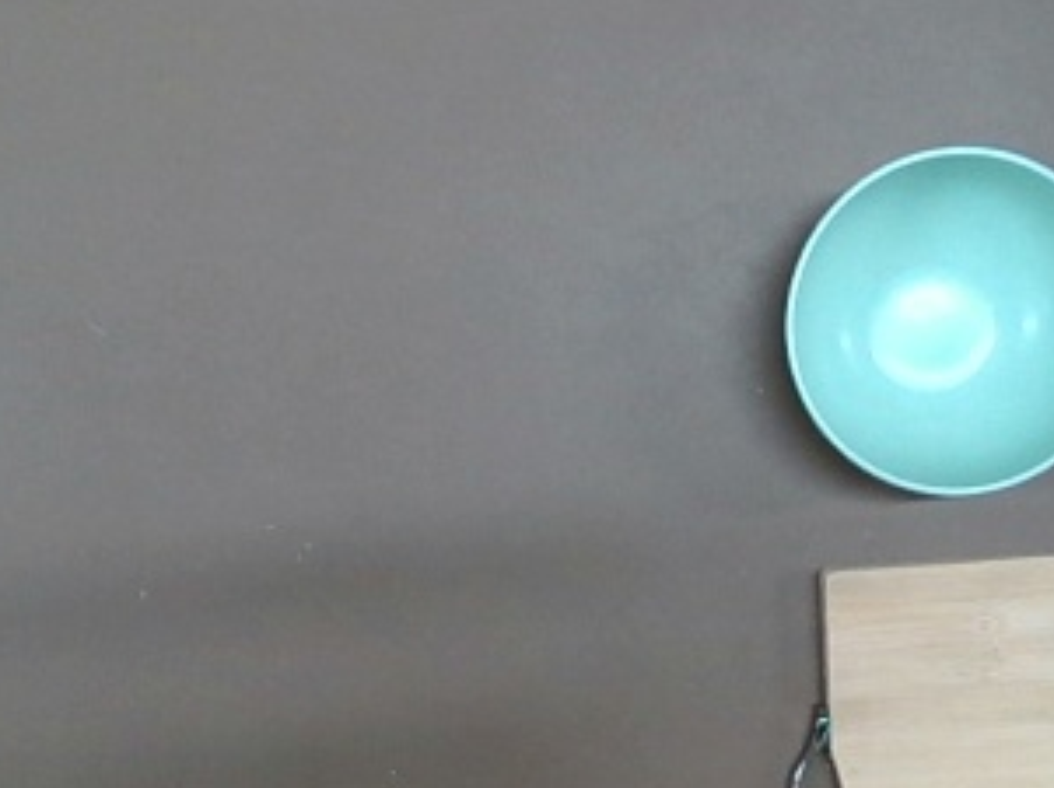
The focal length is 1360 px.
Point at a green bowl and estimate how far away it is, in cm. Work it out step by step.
Pixel: (964, 281)
Opposite edges: (957, 148), (957, 492)
Apparent span = 492 - 148 = 344 px
Physical span: about 13.3 cm
Depth = focal length * physical span / apparent span = 1360 * 13.3 / 344 = 52.6 cm
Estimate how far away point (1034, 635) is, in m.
0.57
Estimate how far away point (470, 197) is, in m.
0.57
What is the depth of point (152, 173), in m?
0.58
